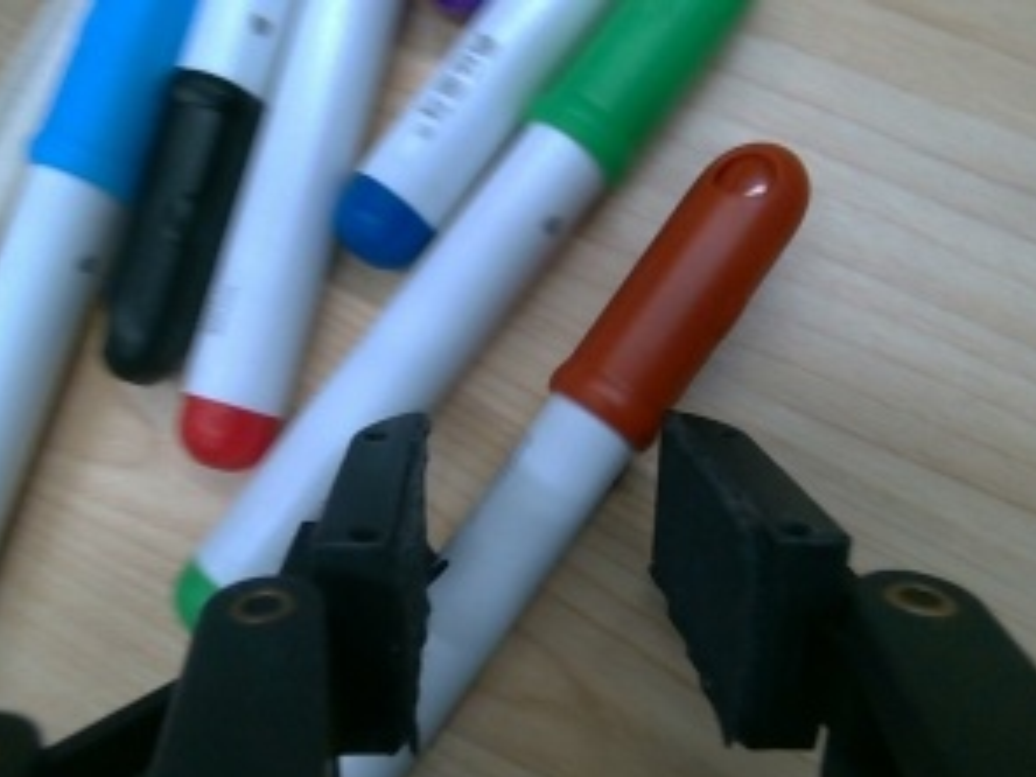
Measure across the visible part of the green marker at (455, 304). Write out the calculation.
Actual span ≈ 1.4 cm
Opposite edges: (413, 272), (491, 331)
Apparent span = √((491 − 413)² + (331 − 272)²) = 98 px
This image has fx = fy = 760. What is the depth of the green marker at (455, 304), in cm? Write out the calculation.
Depth = focal length × actual span ÷ apparent span = 760 × 1.4 ÷ 98 = 10.9 cm
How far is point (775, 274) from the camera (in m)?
0.12
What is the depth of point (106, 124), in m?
0.12
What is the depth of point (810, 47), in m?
0.12
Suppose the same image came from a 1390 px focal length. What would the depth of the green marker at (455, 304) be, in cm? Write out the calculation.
Depth = focal length × actual span ÷ apparent span = 1390 × 1.4 ÷ 98 = 19.9 cm
